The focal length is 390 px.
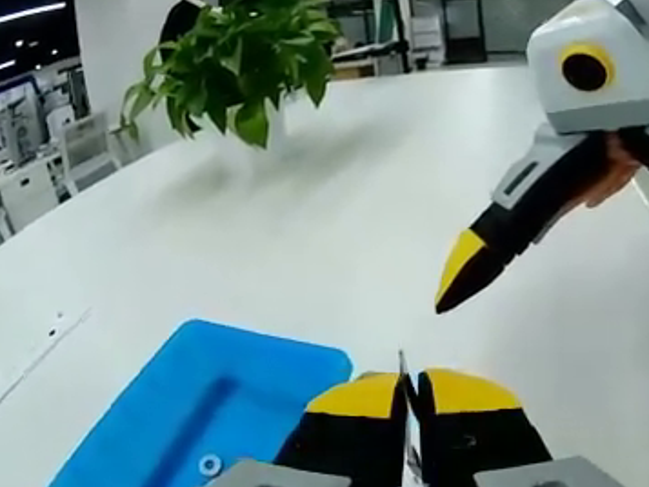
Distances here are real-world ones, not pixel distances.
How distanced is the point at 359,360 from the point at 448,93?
3.186 ft

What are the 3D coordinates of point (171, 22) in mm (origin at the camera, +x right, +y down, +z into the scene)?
(-683, -863, 1311)

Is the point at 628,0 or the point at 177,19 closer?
the point at 628,0

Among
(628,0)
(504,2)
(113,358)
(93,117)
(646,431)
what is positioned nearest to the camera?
(628,0)

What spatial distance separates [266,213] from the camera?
0.507 m

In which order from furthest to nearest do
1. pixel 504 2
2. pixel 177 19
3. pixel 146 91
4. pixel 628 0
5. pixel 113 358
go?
pixel 504 2 > pixel 177 19 > pixel 146 91 > pixel 113 358 > pixel 628 0

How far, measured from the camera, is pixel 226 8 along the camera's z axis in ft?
1.821

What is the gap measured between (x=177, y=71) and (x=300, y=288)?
42.4 centimetres

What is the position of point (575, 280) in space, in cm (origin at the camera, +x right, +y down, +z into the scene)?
(19.6, 3.5, 25.7)

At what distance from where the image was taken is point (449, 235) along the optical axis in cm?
36.4

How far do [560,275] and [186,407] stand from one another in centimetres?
29.7

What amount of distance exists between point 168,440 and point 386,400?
0.187 meters

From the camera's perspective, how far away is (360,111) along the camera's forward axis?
986 millimetres

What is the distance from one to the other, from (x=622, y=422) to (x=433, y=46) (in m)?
5.810

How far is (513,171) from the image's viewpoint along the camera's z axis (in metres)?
0.200

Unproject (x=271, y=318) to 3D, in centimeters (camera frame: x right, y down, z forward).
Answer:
(-4.5, 6.2, 31.4)

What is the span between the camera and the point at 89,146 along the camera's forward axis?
2360 mm

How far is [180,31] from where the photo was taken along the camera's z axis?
4.256 feet

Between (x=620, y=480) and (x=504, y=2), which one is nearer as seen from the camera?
(x=620, y=480)

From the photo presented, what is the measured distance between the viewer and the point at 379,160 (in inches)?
23.38

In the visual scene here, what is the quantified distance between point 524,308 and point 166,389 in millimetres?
253

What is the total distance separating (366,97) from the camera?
1182mm

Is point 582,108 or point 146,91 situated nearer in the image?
point 582,108
